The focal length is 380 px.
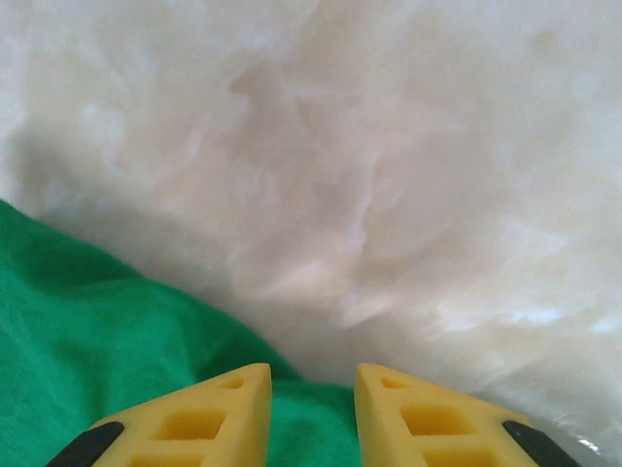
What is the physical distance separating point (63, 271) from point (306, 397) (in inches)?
3.14

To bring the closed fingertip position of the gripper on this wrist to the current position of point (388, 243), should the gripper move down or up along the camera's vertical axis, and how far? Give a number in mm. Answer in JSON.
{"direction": "up", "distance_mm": 34}

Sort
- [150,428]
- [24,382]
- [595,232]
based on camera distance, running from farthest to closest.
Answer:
[24,382]
[595,232]
[150,428]

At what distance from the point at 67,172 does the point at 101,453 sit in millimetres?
97

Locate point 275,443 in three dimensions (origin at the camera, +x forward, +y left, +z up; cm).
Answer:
(11.5, 1.1, -6.2)

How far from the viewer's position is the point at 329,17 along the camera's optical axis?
10.7 cm

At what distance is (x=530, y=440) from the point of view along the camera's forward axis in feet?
0.192

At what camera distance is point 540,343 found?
0.108m

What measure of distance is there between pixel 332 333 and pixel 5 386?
11.1cm

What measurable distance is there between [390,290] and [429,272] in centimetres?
1.2

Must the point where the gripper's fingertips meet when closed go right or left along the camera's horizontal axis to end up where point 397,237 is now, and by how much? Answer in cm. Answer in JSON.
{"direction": "right", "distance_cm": 2.4}

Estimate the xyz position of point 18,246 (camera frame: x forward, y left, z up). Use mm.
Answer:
(106, 82, -2)

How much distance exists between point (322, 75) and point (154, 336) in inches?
3.52

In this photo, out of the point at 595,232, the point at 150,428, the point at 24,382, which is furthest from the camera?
the point at 24,382

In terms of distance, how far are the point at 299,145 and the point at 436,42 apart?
0.155 ft

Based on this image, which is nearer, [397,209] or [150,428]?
[150,428]

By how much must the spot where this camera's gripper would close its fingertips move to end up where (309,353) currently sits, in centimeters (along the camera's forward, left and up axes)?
(2.4, 0.1, 0.0)

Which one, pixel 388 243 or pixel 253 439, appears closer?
pixel 253 439

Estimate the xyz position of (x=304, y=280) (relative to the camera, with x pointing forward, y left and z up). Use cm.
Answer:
(11.5, 0.2, -1.3)

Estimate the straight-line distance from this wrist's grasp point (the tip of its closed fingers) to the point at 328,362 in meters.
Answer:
0.024

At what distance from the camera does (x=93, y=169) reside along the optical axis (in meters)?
0.120

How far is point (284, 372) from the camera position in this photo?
115mm

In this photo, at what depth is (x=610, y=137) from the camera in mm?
101

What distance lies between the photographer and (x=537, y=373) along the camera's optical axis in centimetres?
10.9

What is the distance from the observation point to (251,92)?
0.368ft

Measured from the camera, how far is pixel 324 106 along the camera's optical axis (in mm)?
110
